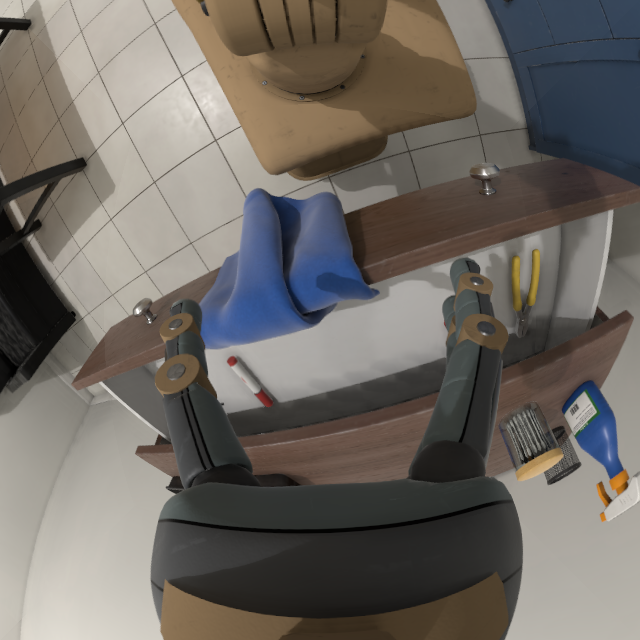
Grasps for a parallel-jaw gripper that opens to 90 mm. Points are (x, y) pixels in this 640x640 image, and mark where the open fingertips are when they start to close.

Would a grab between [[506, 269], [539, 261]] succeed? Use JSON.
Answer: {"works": false, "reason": "off_balance"}

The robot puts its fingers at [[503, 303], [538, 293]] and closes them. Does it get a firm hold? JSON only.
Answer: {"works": true}

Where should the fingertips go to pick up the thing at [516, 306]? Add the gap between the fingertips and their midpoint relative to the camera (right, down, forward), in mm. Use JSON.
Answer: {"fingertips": [[502, 297], [540, 286]], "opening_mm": 83, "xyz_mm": [329, -46, 362]}

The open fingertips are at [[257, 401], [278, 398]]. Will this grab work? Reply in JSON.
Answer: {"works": false, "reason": "off_balance"}

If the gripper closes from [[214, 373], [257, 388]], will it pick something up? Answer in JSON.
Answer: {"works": false, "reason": "finger_hits_object"}

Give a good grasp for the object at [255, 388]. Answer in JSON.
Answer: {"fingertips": [[244, 385], [266, 381]]}

